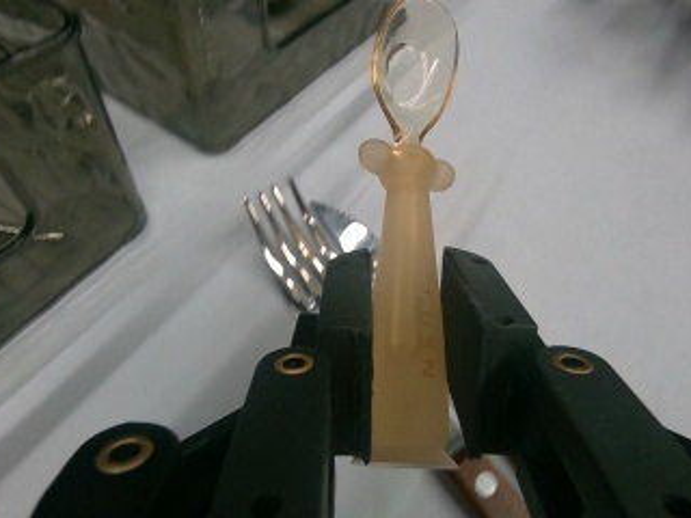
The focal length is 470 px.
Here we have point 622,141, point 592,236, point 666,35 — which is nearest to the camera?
point 592,236

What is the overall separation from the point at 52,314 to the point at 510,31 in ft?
0.889

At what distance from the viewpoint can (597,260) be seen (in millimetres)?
182

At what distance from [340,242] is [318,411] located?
0.117 m

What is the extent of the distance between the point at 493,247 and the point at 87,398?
148 millimetres

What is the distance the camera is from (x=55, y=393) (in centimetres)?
14.0

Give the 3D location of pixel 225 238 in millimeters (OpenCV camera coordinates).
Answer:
(-44, -8, 175)

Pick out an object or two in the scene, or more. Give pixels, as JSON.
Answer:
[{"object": "small spoon", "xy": [413, 206]}]

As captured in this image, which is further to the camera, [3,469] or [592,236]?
[592,236]

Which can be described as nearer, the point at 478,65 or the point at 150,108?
the point at 150,108

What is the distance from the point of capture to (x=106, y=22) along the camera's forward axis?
0.562 ft

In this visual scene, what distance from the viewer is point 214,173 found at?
191 millimetres

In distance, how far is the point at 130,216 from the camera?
164mm

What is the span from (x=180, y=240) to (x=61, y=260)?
38 millimetres

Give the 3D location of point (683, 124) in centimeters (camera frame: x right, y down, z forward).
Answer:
(17.7, -7.1, 23.7)

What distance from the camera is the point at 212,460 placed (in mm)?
64

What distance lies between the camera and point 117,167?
5.83 inches

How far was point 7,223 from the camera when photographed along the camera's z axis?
0.168m
